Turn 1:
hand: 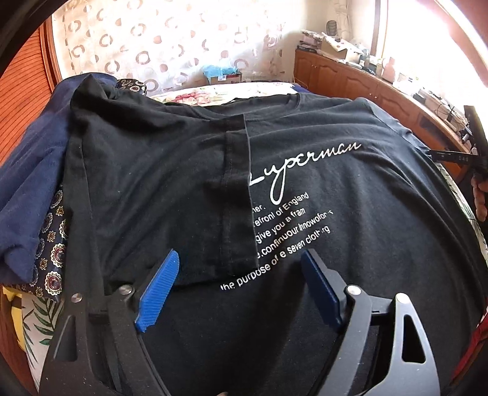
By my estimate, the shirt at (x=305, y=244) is 12.6 cm from the camera.
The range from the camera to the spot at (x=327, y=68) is 122.0 cm.
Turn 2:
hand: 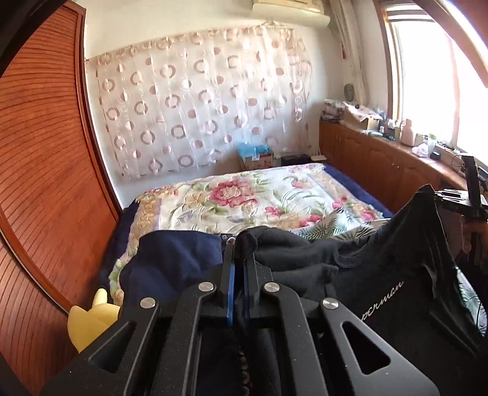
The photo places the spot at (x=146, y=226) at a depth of 88.0 cm.
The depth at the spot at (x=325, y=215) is 84.9 cm.
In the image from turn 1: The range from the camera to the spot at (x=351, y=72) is 101.4 cm.
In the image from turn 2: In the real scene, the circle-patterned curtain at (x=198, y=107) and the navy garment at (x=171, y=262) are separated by 170.1 cm, point to point.
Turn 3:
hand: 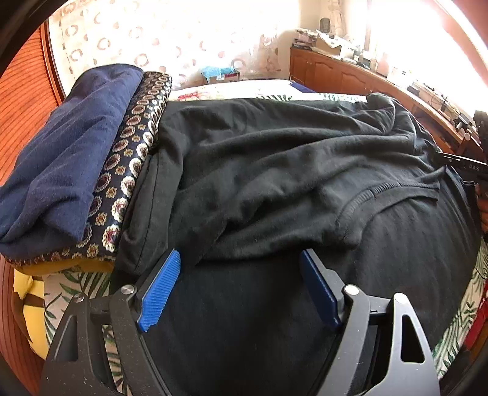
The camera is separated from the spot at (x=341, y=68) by 110.1 cm.
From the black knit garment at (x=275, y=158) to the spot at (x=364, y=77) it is 153.9 cm.
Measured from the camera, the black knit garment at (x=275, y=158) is 15.9 cm away.
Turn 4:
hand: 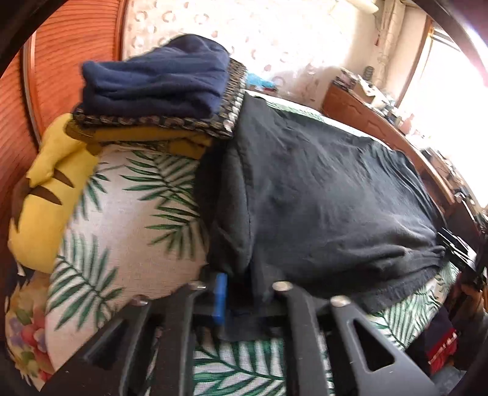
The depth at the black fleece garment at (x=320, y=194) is 17.5 cm.
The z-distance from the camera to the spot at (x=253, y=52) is 142.5 cm.
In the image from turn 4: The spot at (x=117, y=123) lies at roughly 13.6 cm from the camera.
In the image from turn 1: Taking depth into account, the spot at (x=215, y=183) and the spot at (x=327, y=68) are 180.6 cm apart.
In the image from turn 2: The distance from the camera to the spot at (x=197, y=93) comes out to 150.3 cm.
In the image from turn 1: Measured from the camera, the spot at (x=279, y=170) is 16.7 cm away.
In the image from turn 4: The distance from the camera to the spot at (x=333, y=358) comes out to 4.8 cm.
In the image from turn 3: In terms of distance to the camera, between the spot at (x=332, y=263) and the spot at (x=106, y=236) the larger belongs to the spot at (x=332, y=263).
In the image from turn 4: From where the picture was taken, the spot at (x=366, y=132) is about 136.4 cm away.
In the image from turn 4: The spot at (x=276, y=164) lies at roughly 18.4 cm from the camera.
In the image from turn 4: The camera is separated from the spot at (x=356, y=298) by 11.8 cm.
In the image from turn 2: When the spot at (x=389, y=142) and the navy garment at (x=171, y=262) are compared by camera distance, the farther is the spot at (x=389, y=142).
